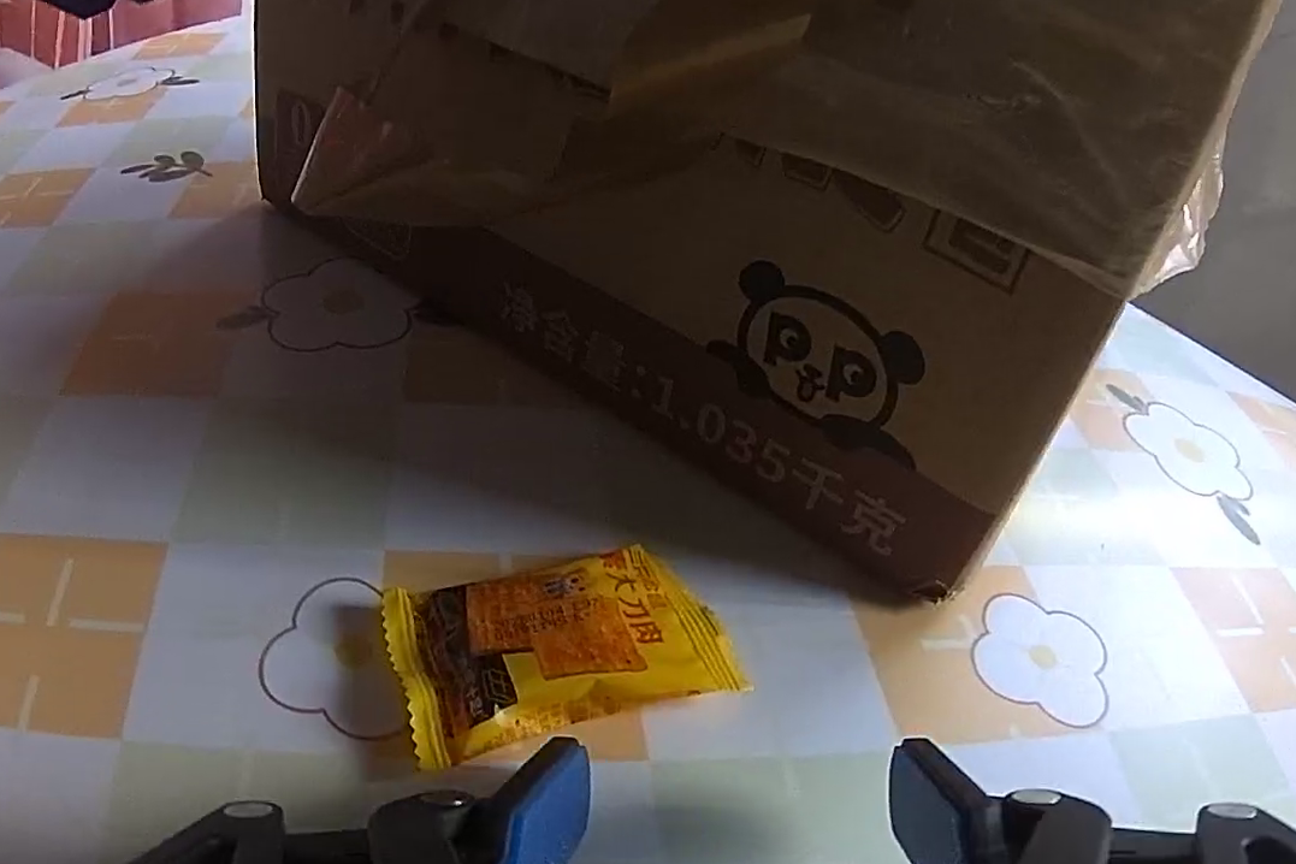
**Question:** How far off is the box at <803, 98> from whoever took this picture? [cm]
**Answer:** Roughly 15.2 centimeters.

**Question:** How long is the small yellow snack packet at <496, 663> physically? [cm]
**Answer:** Maybe 6.5 centimeters.

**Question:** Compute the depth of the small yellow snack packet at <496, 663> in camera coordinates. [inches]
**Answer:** Looks like 6.6 inches.

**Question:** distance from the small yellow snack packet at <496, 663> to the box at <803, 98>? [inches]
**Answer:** Around 4.8 inches.

